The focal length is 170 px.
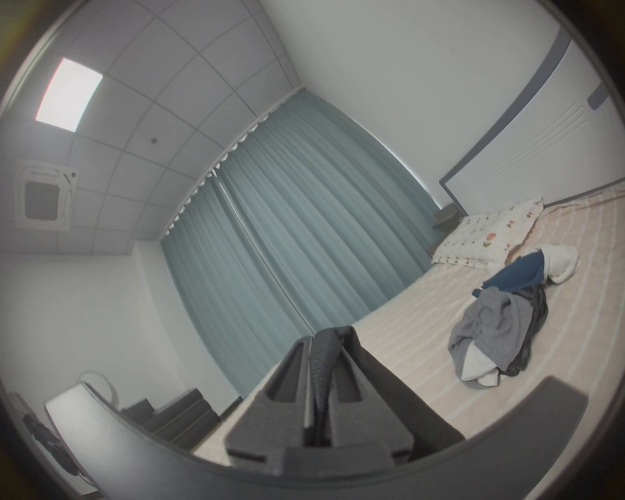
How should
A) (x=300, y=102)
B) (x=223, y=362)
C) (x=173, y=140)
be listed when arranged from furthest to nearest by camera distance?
1. (x=223, y=362)
2. (x=300, y=102)
3. (x=173, y=140)

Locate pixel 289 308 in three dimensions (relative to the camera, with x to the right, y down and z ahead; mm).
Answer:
(-233, 604, 1689)

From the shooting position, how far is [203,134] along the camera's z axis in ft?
5.093

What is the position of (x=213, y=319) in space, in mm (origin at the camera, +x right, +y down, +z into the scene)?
(-1323, 933, 1980)

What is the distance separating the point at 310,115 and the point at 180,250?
2.631m

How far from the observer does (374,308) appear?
1.476 metres

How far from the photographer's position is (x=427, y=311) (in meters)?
0.666

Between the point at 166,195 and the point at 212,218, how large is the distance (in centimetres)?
81.8

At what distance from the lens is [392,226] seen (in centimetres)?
145.4

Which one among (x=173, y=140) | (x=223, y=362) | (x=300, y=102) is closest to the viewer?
(x=173, y=140)

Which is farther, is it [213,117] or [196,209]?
[196,209]

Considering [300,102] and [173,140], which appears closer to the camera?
[173,140]

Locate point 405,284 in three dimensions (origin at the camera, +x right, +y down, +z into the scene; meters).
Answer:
(0.853, 0.309, 1.408)

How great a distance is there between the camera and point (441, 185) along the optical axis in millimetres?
1048

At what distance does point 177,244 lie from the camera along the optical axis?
2224 millimetres

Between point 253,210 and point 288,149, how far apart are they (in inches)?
31.94

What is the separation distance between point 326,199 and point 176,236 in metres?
2.395

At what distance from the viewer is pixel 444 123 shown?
0.661m

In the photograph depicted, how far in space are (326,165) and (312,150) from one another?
0.852 feet

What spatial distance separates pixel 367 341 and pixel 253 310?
139.7cm

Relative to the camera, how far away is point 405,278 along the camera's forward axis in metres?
1.410

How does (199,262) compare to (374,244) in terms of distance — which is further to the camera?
(199,262)

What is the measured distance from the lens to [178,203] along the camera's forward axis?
2114 mm
